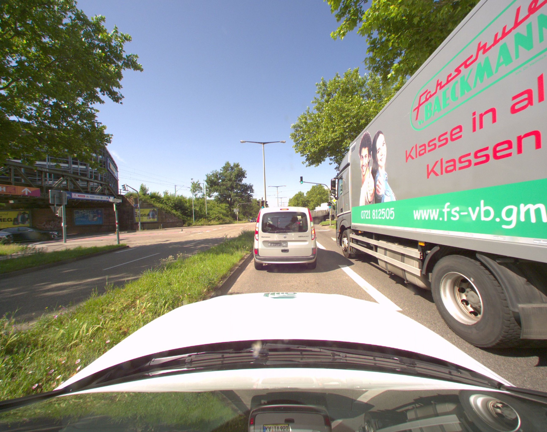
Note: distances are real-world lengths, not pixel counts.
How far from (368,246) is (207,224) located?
44087 mm

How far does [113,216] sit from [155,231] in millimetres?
10906

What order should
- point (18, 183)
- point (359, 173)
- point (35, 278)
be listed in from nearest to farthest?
point (359, 173)
point (35, 278)
point (18, 183)

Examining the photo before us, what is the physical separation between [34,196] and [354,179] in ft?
120

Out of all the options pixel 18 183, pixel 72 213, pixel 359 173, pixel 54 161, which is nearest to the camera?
pixel 359 173

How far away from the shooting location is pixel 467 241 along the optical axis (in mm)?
5304

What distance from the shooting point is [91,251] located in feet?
35.0

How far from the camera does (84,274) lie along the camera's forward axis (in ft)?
21.5

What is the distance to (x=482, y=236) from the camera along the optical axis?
2148mm

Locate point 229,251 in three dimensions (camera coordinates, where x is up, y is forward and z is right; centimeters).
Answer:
(-128, 727, -170)

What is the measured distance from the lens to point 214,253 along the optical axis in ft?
22.6

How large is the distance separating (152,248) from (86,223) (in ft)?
110

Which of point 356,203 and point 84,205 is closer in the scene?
point 356,203

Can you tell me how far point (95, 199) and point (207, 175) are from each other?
40936 millimetres

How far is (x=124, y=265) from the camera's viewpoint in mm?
7476

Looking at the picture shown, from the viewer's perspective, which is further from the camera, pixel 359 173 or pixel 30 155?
pixel 30 155

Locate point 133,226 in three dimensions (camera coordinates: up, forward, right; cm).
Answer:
(-218, 3804, -2676)

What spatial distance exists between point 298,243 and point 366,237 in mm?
1876

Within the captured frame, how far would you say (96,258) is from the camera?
392 inches

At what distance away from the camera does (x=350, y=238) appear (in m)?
6.63

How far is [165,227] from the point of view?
1606 inches

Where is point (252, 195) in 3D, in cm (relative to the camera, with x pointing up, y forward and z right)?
(743, 7759, -923)

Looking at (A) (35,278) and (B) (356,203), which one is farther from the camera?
(A) (35,278)
